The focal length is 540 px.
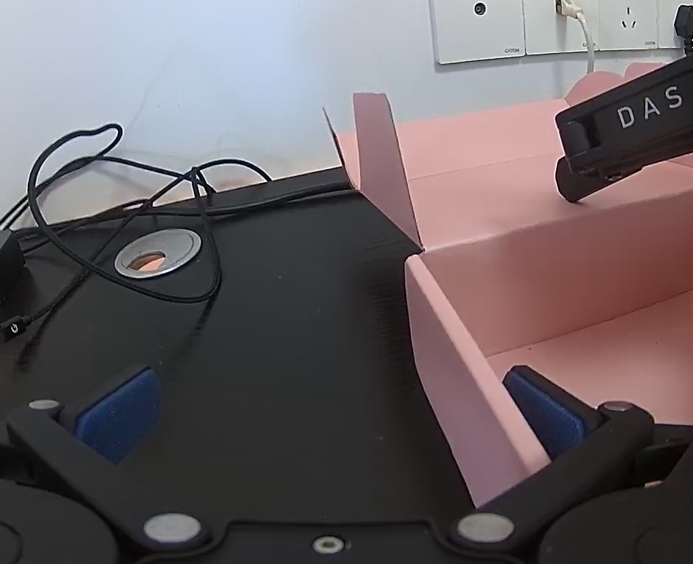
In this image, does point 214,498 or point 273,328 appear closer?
point 214,498

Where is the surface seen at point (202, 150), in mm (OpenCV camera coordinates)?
(-116, -105, 412)

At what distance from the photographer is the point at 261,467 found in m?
0.19

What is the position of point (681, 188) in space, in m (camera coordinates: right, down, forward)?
(0.148, -0.038, 0.201)

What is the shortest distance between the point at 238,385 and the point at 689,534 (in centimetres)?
19.8

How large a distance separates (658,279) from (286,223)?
0.23 m

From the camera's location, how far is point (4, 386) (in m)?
0.23

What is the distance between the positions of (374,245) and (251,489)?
0.570 feet

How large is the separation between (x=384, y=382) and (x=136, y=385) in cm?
12.3

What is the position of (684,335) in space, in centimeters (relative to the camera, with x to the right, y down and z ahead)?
(15.4, 2.7, 20.9)

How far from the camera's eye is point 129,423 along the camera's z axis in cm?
11.6

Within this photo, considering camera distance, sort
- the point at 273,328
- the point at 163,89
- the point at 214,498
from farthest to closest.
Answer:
the point at 163,89 → the point at 273,328 → the point at 214,498

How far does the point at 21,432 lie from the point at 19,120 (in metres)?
0.38

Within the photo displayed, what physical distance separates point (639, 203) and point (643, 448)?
14.9 cm

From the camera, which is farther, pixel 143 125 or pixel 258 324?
pixel 143 125

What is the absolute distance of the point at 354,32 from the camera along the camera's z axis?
15.47 inches

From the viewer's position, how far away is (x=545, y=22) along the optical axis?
41.6cm

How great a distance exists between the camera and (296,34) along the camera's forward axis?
0.39 m

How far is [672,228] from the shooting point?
208 mm

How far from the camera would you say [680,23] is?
43.1 cm

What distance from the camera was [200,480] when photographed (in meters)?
0.18

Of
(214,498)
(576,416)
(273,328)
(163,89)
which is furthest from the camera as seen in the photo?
(163,89)

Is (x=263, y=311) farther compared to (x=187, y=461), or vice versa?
(x=263, y=311)
